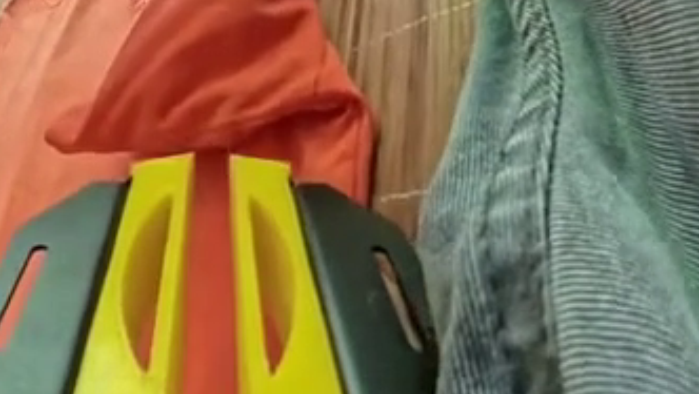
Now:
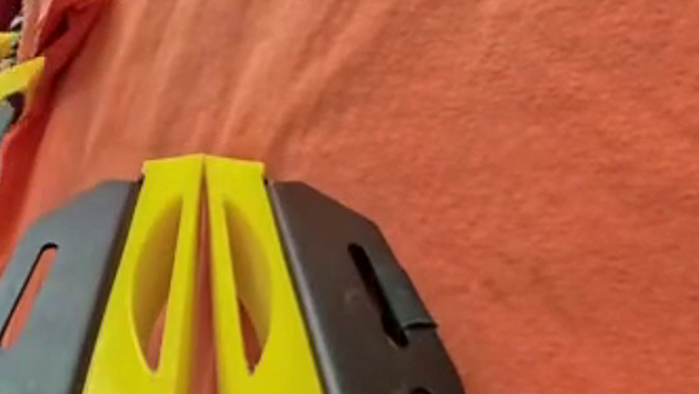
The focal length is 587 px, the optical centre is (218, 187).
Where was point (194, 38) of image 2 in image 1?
out of view
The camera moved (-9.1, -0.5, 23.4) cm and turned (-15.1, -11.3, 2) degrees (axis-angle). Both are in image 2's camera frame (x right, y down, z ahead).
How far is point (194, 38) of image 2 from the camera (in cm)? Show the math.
In image 1: out of view, so can't triangulate
Estimated depth ≈ 22.2 cm
